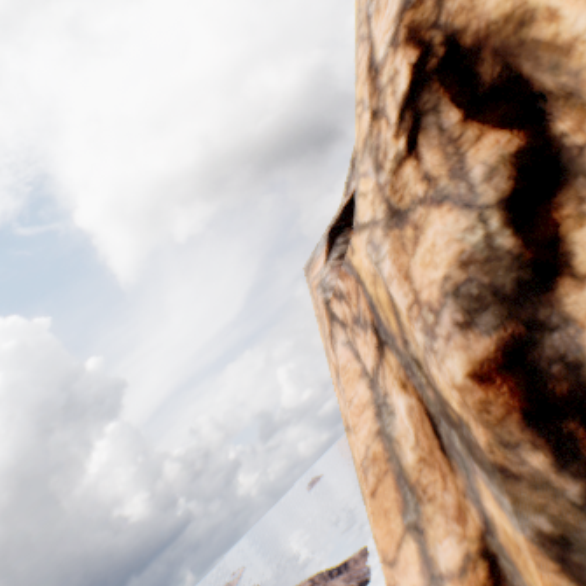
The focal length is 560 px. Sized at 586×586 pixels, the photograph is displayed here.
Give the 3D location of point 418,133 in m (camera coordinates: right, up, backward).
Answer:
(1.05, 1.36, -4.73)

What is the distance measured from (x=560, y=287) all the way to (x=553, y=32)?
1674 mm

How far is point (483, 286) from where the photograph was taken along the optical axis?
13.6 ft

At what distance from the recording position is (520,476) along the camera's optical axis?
3.99 meters

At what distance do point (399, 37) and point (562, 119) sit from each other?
1.87 meters

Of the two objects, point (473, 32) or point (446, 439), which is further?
point (446, 439)

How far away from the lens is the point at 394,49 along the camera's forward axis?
16.8 feet

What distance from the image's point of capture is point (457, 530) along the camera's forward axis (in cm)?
498

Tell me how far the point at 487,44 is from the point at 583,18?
819mm

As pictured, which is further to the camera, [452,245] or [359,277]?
[359,277]

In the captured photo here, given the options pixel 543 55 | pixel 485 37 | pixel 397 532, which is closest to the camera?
pixel 543 55

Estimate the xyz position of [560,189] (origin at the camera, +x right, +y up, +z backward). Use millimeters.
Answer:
(1733, 720, -3921)

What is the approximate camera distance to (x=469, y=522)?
4873 mm

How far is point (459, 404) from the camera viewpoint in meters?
4.31

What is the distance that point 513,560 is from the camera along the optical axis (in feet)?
14.2

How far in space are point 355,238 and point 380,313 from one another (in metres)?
0.75

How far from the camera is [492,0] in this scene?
4.20m

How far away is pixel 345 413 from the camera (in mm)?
7637

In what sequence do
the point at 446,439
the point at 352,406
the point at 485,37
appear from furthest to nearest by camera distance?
1. the point at 352,406
2. the point at 446,439
3. the point at 485,37

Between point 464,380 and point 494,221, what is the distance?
3.67 ft

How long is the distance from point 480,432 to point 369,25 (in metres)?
4.28

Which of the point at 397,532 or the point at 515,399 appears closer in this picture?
the point at 515,399

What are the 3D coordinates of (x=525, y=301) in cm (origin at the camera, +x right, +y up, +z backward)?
(148, -1, -396)
